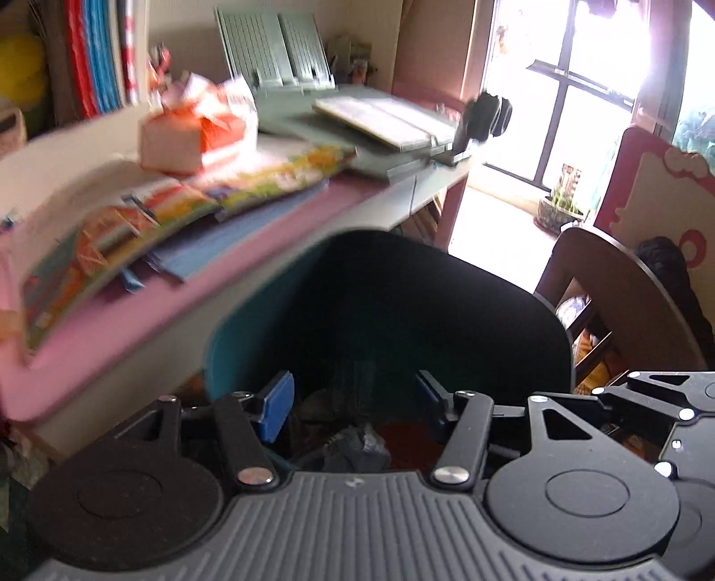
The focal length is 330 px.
Tell me how far into the scene the dark teal trash bin @ (447, 322) sits, measured from the camera. Answer in a sentence.
It's 12.4 inches away.
25 inches — is the surface at (603, 260) closer than that to the camera?
Yes.
How much farther than the surface at (146, 385) is the surface at (460, 69) from the camera? Answer in a sentence.
Depth difference is 25.4 inches.
Is the distance from the camera to the surface at (431, 359) greater than the distance to the surface at (263, 47)?
No.
I need to know: is the surface at (458, 465) nearer the camera than the surface at (334, 49) is?
Yes.
Taking depth into account, what's the distance between the surface at (603, 260) and the surface at (431, 359)? Tell me briefly.
About 9.4 inches, straight-line.
Please determine how far apart the dark teal trash bin @ (447, 322) and the surface at (458, 465) are. Tell me briefly.
Somewhere around 10.4 inches.
